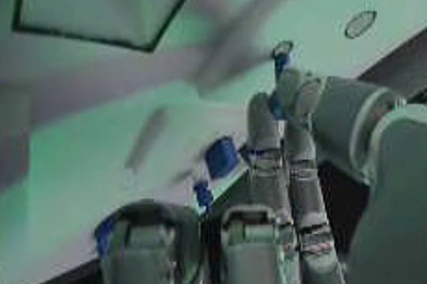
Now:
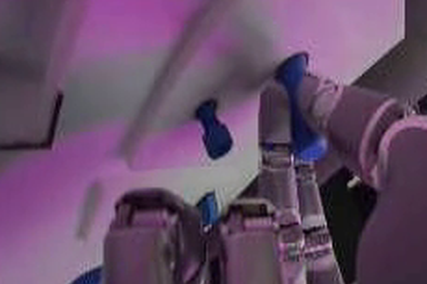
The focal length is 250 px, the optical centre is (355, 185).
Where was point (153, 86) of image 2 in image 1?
[245, 16]
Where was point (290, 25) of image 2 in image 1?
out of view
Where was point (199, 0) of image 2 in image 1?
out of view
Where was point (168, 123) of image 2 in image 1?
[247, 56]
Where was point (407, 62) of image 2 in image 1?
out of view
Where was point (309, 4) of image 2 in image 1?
out of view
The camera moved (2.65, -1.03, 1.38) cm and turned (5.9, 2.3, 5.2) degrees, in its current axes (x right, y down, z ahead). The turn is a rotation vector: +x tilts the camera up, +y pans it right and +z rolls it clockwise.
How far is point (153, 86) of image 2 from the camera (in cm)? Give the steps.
Same point in image 1: (245, 16)
Lens distortion: too large to triangulate
Depth by eye ~ 7.6 cm
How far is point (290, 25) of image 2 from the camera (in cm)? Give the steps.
Same point in image 1: out of view, so can't triangulate
Depth by eye ~ 10.9 cm
